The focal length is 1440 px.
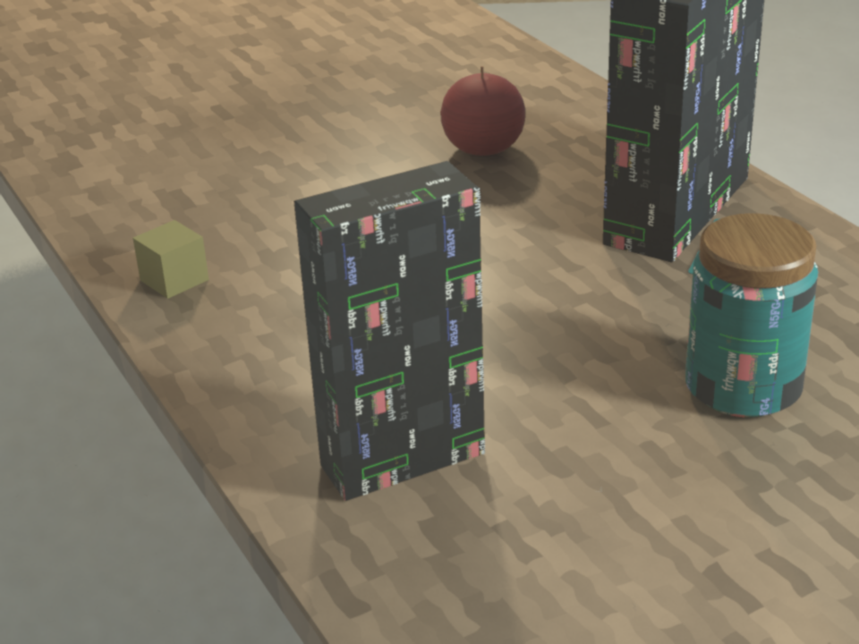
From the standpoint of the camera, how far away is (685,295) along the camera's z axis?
102.4 cm

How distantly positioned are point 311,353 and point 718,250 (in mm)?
249

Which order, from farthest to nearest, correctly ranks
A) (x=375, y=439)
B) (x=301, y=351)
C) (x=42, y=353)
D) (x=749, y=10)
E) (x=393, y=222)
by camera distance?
(x=42, y=353) > (x=749, y=10) > (x=301, y=351) > (x=375, y=439) > (x=393, y=222)

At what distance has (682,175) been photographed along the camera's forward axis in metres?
1.029

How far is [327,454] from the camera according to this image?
0.855 m

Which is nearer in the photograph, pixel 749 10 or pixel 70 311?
pixel 749 10

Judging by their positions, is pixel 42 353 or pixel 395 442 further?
pixel 42 353

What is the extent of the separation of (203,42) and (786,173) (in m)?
1.393

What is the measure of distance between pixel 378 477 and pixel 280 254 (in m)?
0.294

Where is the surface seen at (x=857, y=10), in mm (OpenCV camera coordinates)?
(943, -687, 3173)

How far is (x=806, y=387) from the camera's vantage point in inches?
36.49

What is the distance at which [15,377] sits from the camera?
210.7 cm

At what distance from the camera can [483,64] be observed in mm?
1380

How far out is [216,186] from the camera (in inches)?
46.88

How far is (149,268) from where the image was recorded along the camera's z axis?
3.441 feet

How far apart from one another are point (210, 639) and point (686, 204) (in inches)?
34.16

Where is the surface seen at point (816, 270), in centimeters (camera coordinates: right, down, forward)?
(23.4, -3.1, 87.2)
